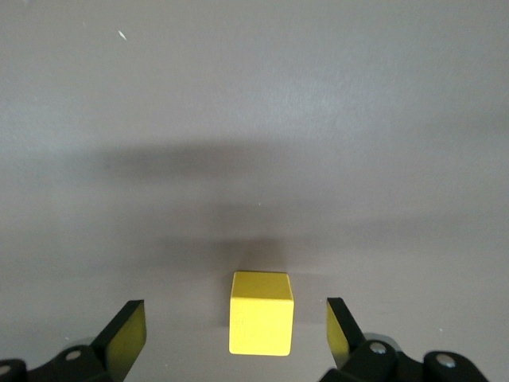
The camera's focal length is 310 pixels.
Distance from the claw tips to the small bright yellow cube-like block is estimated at 7 cm.
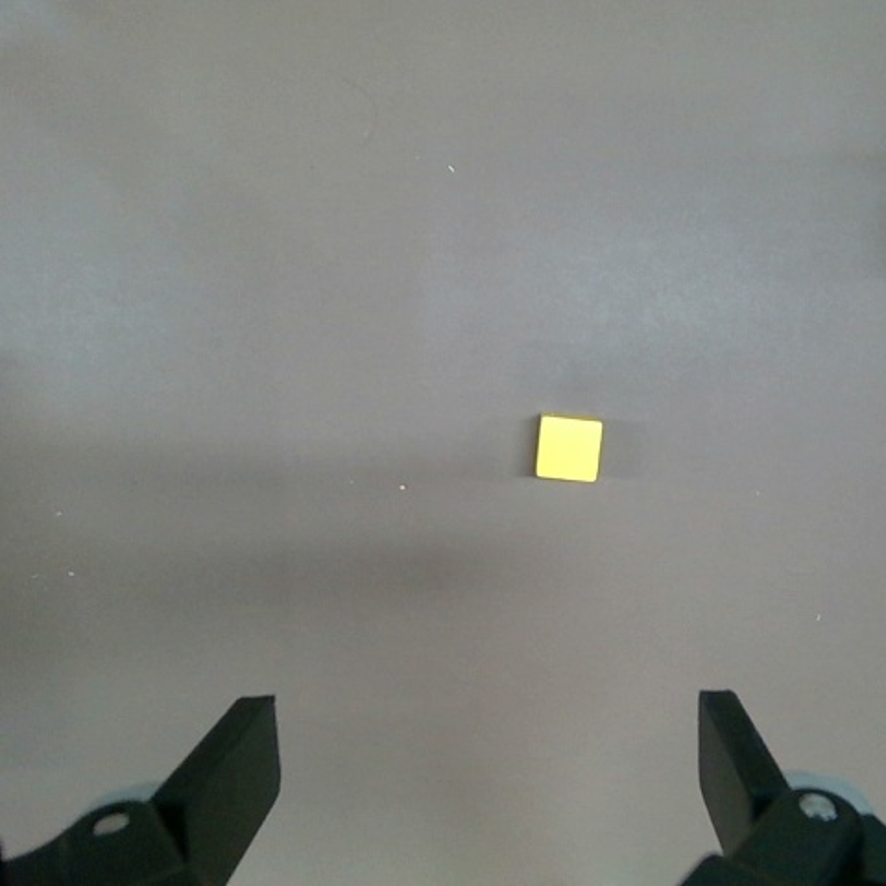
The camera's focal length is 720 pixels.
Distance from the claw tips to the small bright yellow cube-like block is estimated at 42 cm.
